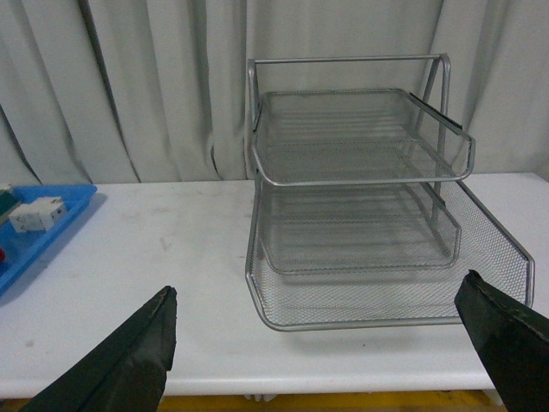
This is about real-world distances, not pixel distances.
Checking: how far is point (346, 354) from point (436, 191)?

~26.3 cm

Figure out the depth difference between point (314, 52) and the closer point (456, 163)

~19.6 cm

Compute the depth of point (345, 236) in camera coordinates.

~56.8 cm

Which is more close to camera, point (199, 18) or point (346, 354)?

point (346, 354)

